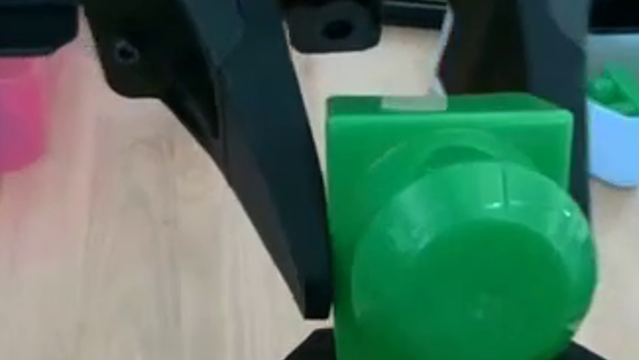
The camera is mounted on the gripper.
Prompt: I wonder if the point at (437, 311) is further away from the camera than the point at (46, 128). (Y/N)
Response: N.

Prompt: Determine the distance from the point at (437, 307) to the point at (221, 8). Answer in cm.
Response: I'd say 5.6cm.

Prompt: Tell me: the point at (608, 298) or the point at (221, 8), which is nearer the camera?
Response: The point at (221, 8) is closer.

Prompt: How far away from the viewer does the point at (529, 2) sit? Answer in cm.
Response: Roughly 10.6cm.

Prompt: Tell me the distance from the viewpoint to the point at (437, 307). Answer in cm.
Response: Around 6.8cm.

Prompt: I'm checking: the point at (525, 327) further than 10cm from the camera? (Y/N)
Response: N.

